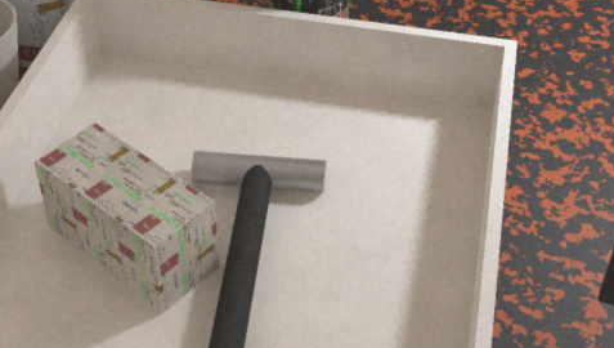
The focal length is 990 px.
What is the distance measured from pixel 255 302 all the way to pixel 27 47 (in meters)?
0.355

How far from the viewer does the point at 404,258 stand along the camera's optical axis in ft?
2.566

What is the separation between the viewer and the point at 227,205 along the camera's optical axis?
0.821 m

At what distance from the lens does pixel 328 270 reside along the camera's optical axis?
77.3 centimetres

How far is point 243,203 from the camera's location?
31.09 inches

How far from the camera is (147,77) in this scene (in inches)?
36.96

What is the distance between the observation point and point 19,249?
784 mm

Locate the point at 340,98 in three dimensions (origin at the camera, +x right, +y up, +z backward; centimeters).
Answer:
(3.1, 7.0, -92.0)

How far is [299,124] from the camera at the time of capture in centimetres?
89.4

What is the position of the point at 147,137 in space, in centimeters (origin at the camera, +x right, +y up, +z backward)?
(-14.1, 3.2, -87.9)

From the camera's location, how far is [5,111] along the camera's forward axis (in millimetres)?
792

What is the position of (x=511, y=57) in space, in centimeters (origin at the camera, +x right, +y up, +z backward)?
(17.6, 10.0, -85.1)

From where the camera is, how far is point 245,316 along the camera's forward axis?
0.715 meters
